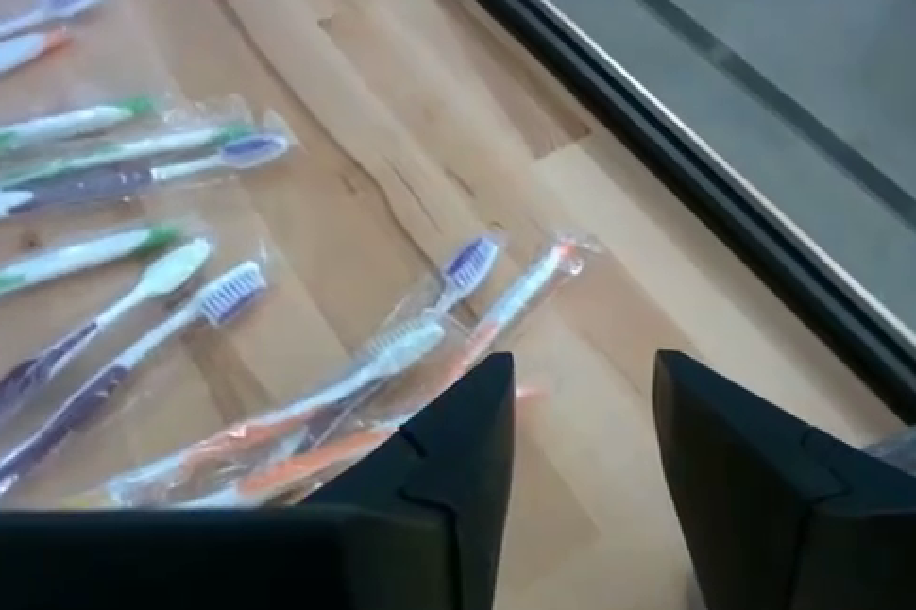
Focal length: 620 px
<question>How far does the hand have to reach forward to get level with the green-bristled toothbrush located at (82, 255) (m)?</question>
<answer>0.161 m</answer>
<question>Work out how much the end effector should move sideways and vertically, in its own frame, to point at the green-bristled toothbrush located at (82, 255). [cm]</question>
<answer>21.4 cm to the left / 2.9 cm down</answer>
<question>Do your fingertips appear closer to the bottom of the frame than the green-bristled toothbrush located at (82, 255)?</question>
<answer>yes</answer>
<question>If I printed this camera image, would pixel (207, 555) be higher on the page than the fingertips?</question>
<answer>no</answer>
